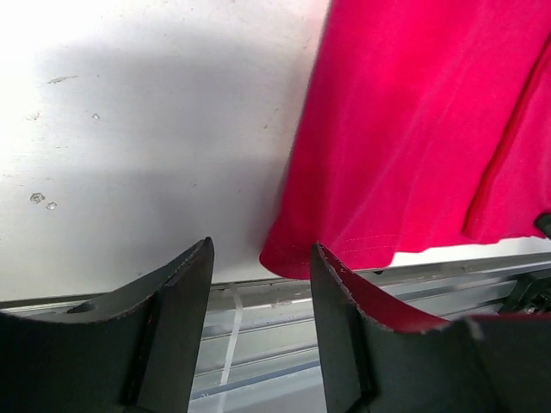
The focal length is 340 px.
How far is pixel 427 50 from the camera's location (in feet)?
0.51

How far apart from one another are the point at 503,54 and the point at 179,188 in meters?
0.18

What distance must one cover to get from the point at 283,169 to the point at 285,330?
0.361ft

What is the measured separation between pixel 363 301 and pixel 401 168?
122 mm

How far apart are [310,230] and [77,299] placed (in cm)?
11.0

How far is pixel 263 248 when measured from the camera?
0.17 metres

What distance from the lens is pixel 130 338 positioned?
0.07 meters

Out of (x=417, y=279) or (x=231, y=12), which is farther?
(x=417, y=279)

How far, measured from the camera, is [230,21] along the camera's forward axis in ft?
0.38

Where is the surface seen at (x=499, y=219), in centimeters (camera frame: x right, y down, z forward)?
(16.9, 0.8, 25.0)

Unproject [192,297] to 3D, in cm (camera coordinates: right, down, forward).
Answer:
(-2.7, 3.0, 11.3)

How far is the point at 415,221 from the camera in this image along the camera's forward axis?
0.21 meters

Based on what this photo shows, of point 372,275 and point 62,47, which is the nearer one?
point 62,47

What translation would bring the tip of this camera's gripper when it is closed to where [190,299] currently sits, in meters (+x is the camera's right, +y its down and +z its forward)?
(-0.022, 0.013, -0.038)

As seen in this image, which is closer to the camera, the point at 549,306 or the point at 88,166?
the point at 88,166

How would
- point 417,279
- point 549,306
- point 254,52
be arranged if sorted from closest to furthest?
point 254,52 < point 417,279 < point 549,306

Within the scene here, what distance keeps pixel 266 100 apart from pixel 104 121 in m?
0.06

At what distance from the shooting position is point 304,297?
0.20m

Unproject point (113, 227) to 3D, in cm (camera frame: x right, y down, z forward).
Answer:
(-6.4, 0.7, 13.3)

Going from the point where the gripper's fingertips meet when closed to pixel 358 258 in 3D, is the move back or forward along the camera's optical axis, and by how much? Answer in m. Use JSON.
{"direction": "forward", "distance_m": 0.050}

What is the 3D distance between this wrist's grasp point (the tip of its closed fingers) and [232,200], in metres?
0.03

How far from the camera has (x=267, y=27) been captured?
4.82 inches

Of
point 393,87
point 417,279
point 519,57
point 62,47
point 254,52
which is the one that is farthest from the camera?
point 417,279

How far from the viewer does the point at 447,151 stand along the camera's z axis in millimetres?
197

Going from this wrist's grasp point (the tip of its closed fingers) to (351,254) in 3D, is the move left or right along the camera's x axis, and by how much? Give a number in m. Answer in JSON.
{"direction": "right", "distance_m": 0.051}

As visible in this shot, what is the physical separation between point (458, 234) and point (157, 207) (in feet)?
0.69

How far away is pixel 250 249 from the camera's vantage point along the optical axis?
0.17 meters
